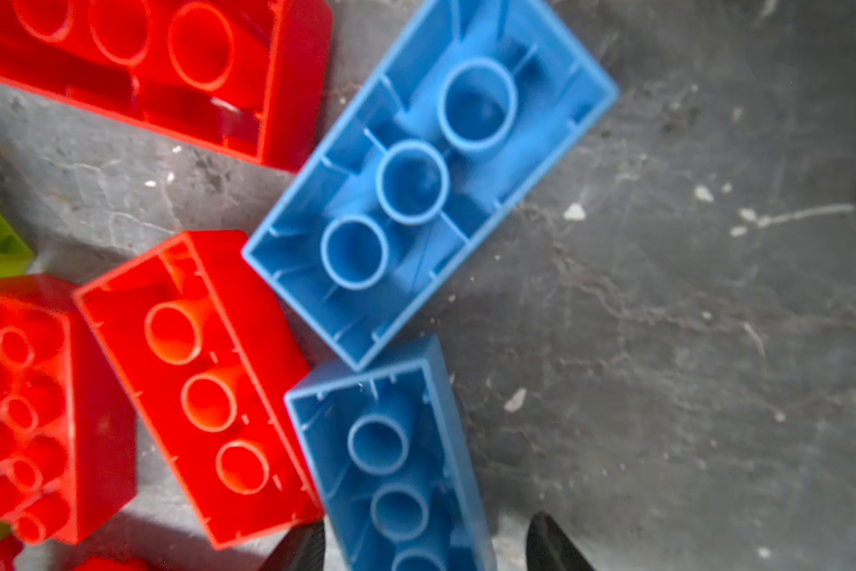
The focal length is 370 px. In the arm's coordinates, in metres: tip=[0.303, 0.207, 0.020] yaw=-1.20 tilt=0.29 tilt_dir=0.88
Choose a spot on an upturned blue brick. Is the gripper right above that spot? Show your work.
Upturned blue brick: at (397, 490)
Spot straight below the gripper: (424, 527)
Gap right in the picture ~ -0.005 m
Gap up in the picture ~ 0.017 m
Picture right, in the arm's axes = (cos(yaw), sin(yaw)) = (cos(-1.20), sin(-1.20)) = (0.362, -0.932)
Picture up, in the arm's axes = (-sin(yaw), cos(yaw)) = (0.932, 0.362)
Move = gap right * picture right + gap up * picture up = -0.005 * (0.362, -0.932) + 0.017 * (0.932, 0.362) = (0.014, 0.011) m
New position = tip + move = (0.303, 0.207) + (0.014, 0.011) = (0.317, 0.218) m
Length of the move = sqrt(0.014**2 + 0.011**2) = 0.018 m
Lined up (within 0.02 m)? 0.018 < 0.02, so yes
